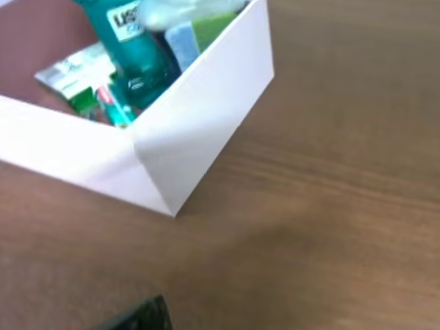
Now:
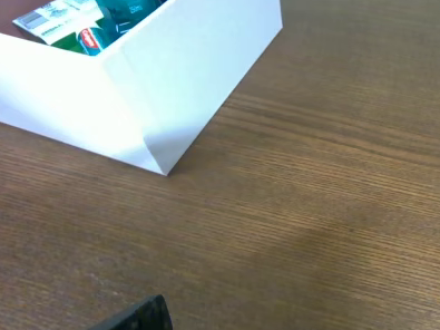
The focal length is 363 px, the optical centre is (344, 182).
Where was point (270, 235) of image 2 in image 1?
[265, 269]
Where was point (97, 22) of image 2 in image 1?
[110, 77]
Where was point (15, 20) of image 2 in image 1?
[36, 75]
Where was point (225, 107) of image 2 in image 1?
[223, 154]
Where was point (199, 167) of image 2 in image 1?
[203, 209]
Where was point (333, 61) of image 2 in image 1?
[319, 109]
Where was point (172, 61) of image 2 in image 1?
[182, 123]
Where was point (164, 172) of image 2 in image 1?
[172, 214]
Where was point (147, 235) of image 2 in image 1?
[159, 271]
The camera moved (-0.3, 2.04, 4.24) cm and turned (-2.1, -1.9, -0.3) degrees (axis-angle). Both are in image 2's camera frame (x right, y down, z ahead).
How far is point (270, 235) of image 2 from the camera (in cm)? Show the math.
Match in image 1: (265, 269)
Lens distortion: small
Without the rotation = (265, 269) rotated by (2.1, 1.9, 0.3) degrees = (278, 254)
Parallax in y = 254 - 235 = 19 px
Pixels from centre = 254 - 182 = 72 px
Depth = (focal length · move down - pixels from centre · move ahead) / parallax = (363 · 2.04 - 72 · 4.24) / 19 = (740.52 - 305.28) / 19 = 435.24 / 19 = 22.9 cm
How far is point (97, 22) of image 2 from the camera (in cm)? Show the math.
Match in image 1: (110, 77)
Lens distortion: small
Without the rotation = (110, 77) rotated by (2.1, 1.9, 0.3) degrees = (125, 64)
Parallax in y = 64 - 22 = 42 px
Pixels from centre = 64 - 182 = -118 px
Depth = (focal length · move down - pixels from centre · move ahead) / parallax = (363 · 2.04 - (-118) · 4.24) / 42 = (740.52 - (-500.32)) / 42 = 1240.84 / 42 = 29.5 cm
